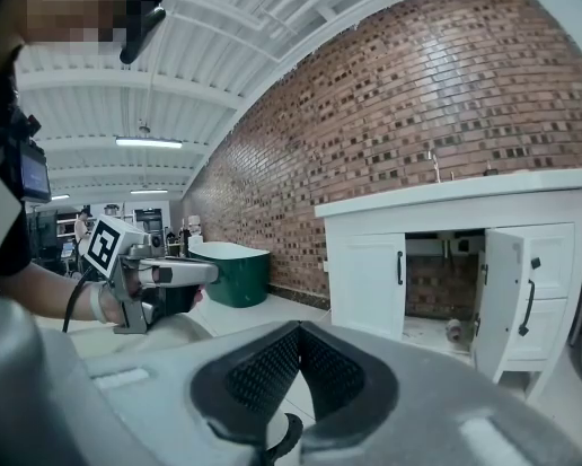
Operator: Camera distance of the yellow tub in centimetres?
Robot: The camera can't see the yellow tub from here.
Operator: Give a pixel on a dark green tub, and its distance along the optical axis in centimetres.
Robot: (x=231, y=272), 161 cm
Operator: how far apart the spot at pixel (x=314, y=288) and the white sink cabinet near (x=453, y=263)
(Unit: centimetres)
Robot: 109 cm
